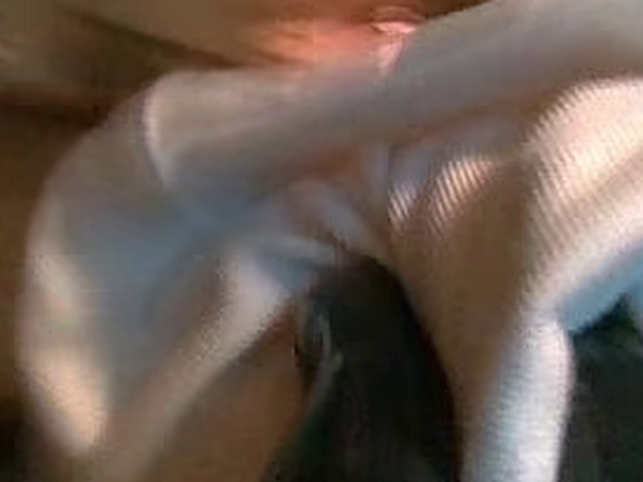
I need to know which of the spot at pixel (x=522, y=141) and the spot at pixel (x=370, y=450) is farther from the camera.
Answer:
In terms of distance to the camera, between the spot at pixel (x=522, y=141) and the spot at pixel (x=370, y=450) the larger belongs to the spot at pixel (x=522, y=141).
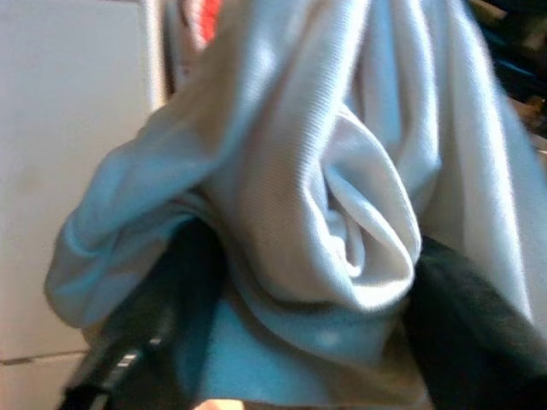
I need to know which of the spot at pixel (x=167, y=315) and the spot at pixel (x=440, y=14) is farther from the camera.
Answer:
In terms of distance to the camera, between the spot at pixel (x=167, y=315) and the spot at pixel (x=440, y=14) the larger belongs to the spot at pixel (x=440, y=14).
